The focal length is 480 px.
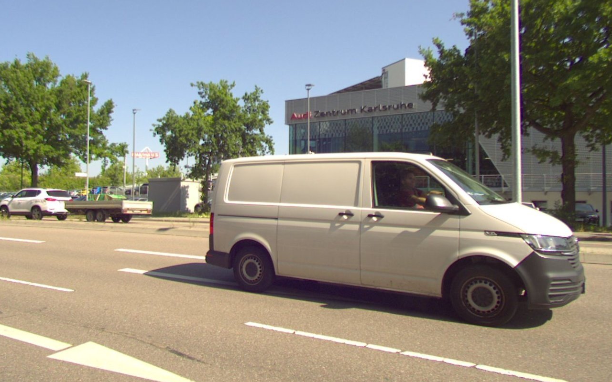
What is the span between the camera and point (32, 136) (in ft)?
131

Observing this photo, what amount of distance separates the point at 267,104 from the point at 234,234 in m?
26.1

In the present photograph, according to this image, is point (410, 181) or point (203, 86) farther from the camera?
point (203, 86)

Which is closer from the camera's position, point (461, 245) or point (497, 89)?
point (461, 245)

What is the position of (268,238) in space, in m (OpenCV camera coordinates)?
(-0.51, 0.63, 6.51)

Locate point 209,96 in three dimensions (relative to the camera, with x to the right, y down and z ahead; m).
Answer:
(-6.31, -6.02, 30.67)

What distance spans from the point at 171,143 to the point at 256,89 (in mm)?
7110

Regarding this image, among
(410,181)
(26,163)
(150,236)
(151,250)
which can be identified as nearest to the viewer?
(410,181)

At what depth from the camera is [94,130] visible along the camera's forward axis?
41391mm

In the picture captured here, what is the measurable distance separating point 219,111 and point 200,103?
6.86 feet

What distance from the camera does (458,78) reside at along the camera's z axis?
2396 cm

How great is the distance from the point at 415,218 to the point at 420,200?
39 centimetres

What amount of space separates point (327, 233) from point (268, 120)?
25062 mm

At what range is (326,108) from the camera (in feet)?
157

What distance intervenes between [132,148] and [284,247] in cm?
3427

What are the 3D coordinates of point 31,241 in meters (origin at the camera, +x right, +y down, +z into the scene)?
(-7.91, 1.44, 12.93)

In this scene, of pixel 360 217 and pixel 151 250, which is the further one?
pixel 151 250

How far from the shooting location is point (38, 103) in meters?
36.6

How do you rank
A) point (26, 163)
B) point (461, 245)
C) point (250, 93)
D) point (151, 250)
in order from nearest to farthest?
point (461, 245) < point (151, 250) < point (250, 93) < point (26, 163)

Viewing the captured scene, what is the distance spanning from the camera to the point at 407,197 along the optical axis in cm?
593

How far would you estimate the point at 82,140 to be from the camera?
43.7m

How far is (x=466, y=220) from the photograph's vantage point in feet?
18.7

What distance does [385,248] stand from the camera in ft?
19.0
